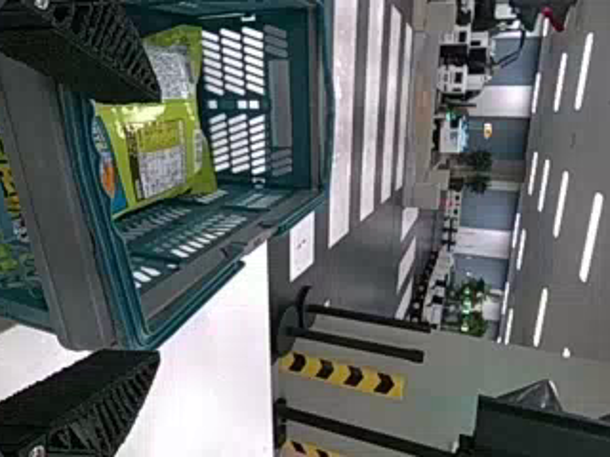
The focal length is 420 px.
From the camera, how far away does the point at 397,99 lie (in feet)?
17.047

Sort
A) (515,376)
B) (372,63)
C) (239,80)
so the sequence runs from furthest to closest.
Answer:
(372,63) → (515,376) → (239,80)

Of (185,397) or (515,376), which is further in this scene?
(515,376)

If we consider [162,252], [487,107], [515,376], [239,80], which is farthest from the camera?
[487,107]

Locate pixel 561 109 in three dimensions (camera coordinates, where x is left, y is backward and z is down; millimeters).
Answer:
(-5497, -8631, -2561)

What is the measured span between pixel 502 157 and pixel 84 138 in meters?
14.676

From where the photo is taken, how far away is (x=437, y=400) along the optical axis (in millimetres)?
2363

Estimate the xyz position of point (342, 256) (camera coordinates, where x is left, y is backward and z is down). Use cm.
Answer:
(-34.2, -378.0, 25.2)

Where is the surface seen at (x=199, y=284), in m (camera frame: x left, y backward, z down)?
(0.064, -0.255, 0.034)

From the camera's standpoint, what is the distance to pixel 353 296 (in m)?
4.355

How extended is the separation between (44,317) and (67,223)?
0.067 metres

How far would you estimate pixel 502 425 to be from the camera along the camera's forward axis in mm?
1564

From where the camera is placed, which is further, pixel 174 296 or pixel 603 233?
pixel 603 233

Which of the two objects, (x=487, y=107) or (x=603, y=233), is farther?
(x=487, y=107)

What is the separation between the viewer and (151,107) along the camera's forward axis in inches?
12.99

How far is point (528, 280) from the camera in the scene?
972.1cm

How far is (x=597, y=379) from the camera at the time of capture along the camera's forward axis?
2495 millimetres

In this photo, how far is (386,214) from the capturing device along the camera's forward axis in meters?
5.422

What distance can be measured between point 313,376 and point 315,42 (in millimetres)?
2481

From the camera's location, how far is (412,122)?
6.456m

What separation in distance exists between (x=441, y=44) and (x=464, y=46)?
457mm

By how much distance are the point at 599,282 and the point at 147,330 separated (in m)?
6.137

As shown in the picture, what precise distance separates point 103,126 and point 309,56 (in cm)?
20.8
